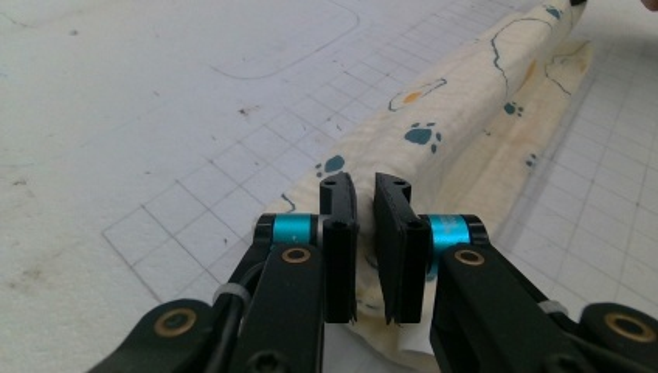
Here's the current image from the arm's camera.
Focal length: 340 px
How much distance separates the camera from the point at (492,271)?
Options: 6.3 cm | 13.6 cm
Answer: 6.3 cm
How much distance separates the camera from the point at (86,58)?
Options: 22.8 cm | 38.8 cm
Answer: 22.8 cm
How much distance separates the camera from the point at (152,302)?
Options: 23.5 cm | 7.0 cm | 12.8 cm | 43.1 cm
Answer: 12.8 cm
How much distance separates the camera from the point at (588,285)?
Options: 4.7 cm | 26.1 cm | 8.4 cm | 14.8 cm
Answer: 14.8 cm
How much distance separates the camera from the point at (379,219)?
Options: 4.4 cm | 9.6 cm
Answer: 9.6 cm
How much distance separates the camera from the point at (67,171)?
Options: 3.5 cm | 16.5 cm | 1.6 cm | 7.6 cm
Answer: 16.5 cm
